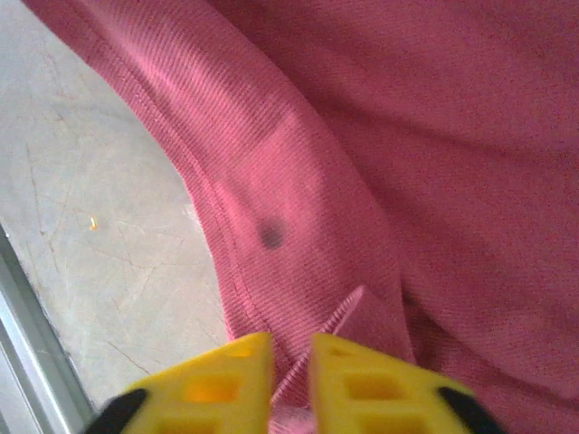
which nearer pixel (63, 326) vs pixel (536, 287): pixel (536, 287)
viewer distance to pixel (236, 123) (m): 0.13
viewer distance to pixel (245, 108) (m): 0.13
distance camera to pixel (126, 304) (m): 0.19
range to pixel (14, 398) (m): 0.21
